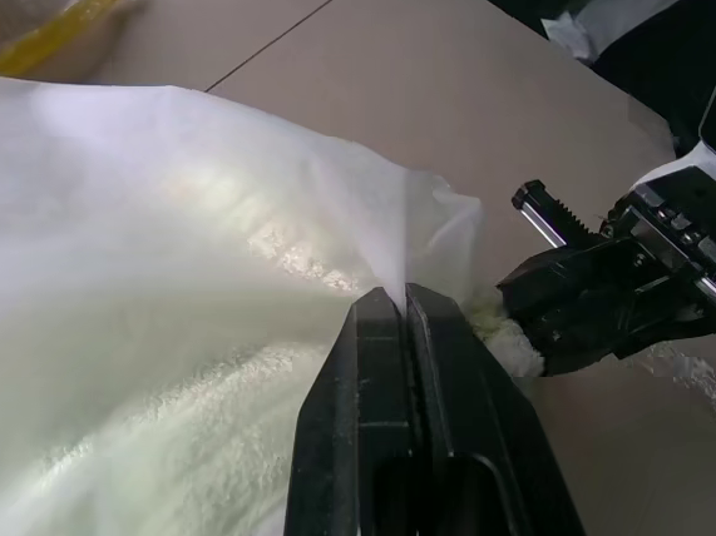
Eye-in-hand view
Question: Need to know the nearer one: the thin fabric seen at (177, 441) or the surface at (119, 15).
Answer: the thin fabric seen at (177, 441)

Question: Tell me how much more distant the surface at (332, 104) is than the surface at (243, 511).
Answer: 26.6 cm

Question: Where along the depth axis is the surface at (53, 457), counting from the camera?
Answer: 9.8 cm

Question: Quick one: depth of the surface at (705, 167)?
Answer: 15.7 cm

Question: Which is the closer of the two, the surface at (379, 356) or the surface at (279, 158)?
Answer: the surface at (379, 356)

Question: Estimate how far the thin fabric seen at (177, 441) lies from the surface at (53, 457) in the physical scene.
Answer: 3.0 cm

Question: How distant is the surface at (279, 158) from the surface at (332, 104)?
Answer: 23.9 cm

